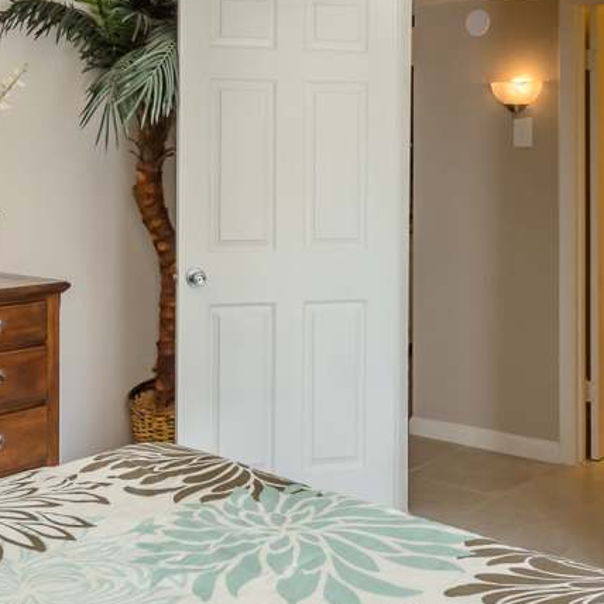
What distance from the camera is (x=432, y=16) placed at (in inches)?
205

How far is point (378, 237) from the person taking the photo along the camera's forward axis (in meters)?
3.84

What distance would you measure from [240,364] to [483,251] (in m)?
1.91

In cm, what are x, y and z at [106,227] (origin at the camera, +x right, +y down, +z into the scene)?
(-83, -31, 421)

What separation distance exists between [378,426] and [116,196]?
56.4 inches

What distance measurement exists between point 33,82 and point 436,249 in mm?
2366

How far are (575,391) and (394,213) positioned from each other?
160 cm

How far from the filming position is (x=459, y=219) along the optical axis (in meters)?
5.23

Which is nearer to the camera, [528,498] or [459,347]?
[528,498]

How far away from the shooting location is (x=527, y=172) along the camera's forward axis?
4998 mm

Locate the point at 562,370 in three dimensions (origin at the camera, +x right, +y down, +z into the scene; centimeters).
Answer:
(122, 30, 496)

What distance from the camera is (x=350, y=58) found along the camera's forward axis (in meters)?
3.72

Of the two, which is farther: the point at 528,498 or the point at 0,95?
the point at 528,498

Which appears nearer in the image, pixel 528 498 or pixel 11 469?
pixel 11 469

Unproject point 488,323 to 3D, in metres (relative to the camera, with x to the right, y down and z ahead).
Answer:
(0.93, 0.09, 5.20)

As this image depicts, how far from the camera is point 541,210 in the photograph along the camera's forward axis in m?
4.96

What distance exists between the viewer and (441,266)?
5320 millimetres

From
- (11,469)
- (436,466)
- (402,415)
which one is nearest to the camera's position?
(11,469)

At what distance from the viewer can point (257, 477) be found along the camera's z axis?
2058 millimetres

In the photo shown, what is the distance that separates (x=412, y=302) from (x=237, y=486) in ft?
11.6

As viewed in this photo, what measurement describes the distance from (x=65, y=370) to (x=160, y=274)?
562 millimetres

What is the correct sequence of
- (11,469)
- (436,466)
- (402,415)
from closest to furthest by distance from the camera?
(11,469), (402,415), (436,466)

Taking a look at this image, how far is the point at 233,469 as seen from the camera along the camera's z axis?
6.89ft
